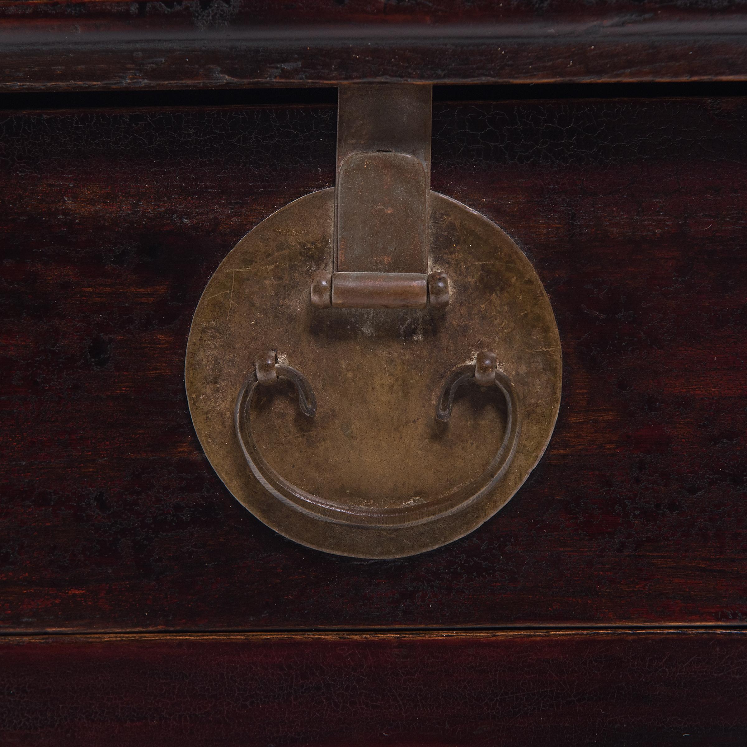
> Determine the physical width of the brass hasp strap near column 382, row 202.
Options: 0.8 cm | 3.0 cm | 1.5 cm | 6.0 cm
3.0 cm
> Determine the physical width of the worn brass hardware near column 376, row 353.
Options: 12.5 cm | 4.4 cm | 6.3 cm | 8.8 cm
12.5 cm
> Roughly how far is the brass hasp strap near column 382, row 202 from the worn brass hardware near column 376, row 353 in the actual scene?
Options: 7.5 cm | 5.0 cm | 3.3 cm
5.0 cm
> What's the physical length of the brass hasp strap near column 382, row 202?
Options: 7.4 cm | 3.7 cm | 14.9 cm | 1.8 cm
7.4 cm
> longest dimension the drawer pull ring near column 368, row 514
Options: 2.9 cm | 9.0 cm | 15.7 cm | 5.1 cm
9.0 cm
